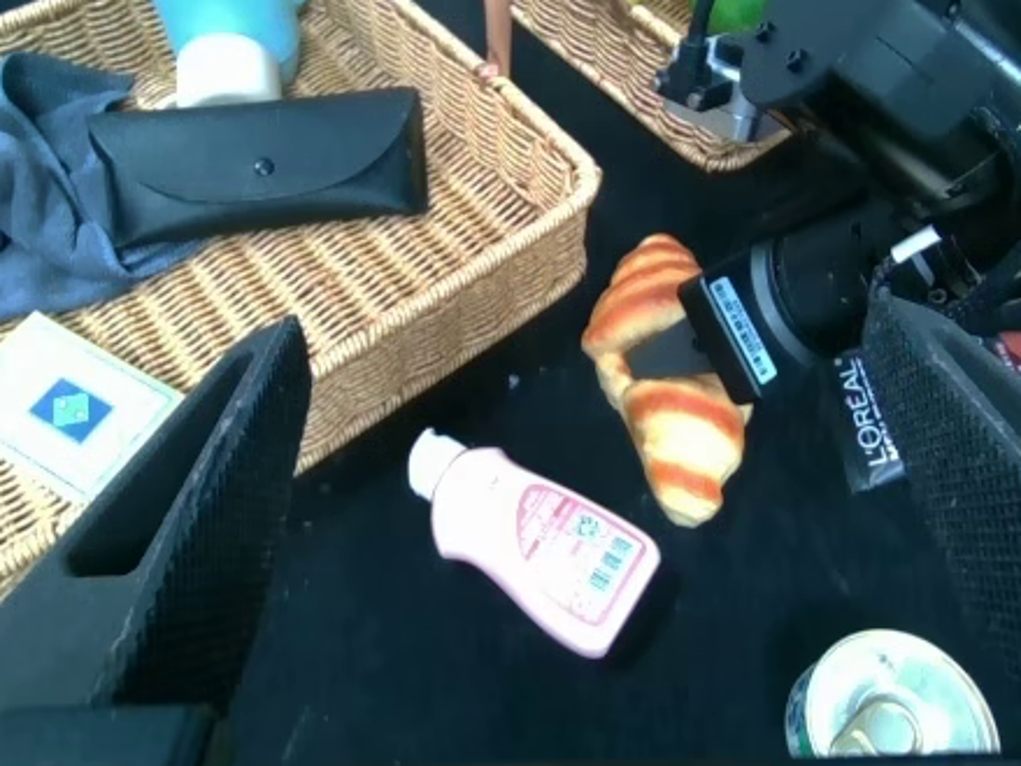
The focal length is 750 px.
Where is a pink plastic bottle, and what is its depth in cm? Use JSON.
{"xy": [563, 555], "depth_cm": 29.8}
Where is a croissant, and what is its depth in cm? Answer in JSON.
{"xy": [682, 415], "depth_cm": 32.4}
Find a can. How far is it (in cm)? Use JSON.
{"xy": [889, 699], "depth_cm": 26.7}
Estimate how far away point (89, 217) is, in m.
0.395
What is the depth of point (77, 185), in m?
0.407
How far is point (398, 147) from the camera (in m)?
0.405
